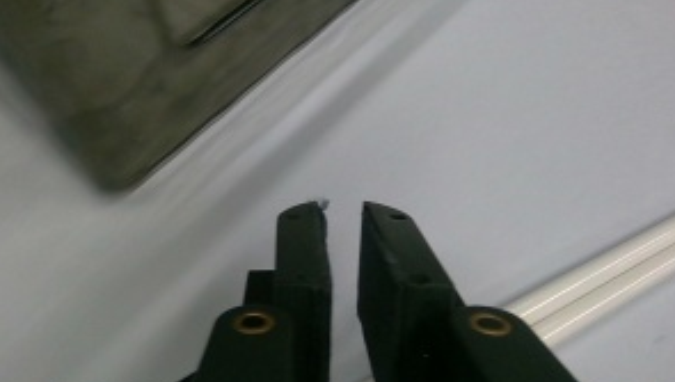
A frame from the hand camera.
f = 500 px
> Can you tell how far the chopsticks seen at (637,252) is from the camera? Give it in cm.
About 14.5 cm
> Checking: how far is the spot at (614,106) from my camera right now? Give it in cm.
About 16.9 cm
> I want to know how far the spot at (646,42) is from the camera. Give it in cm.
About 18.3 cm
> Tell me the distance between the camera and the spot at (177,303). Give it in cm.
About 13.4 cm
